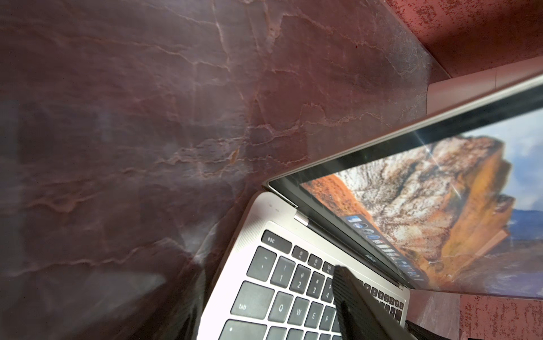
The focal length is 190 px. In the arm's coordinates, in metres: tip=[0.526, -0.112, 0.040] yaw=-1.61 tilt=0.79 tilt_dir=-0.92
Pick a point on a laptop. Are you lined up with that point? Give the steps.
Laptop: at (255, 223)
Where the gripper would land if lowered vertically: (251, 263)
Offset right in the image ≈ 0.003 m
Offset up in the image ≈ 0.021 m
Image right, in the arm's axes = (cos(yaw), sin(yaw)) = (cos(-1.61), sin(-1.61)) = (-0.039, -0.999)
Image up, in the arm's axes = (-sin(yaw), cos(yaw)) = (0.999, -0.039)
Move = offset right · image right + offset up · image up = 0.003 · (-0.039, -0.999) + 0.021 · (0.999, -0.039) = (0.021, -0.004) m
Goal = tip + move = (0.526, -0.112) + (0.021, -0.004) = (0.547, -0.116) m
Distance to move = √(0.021² + (-0.004)²) = 0.021 m
Lined up (within 0.02 m)? 0.021 ≥ 0.02, so no
